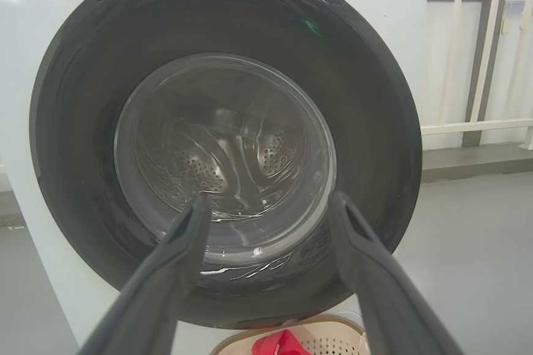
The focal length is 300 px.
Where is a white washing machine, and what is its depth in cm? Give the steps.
Position in the image: (186, 66)
Edge pixels: (2, 158), (420, 158)
Size in pixels = 420 - 2 = 418 px
Actual size ≈ 52.3 cm
Depth = focal length · actual size / size in pixels = 300 · 52.3 / 418 = 37.5 cm
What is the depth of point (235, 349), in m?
0.508
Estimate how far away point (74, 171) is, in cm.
37.9
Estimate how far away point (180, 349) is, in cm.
53.3
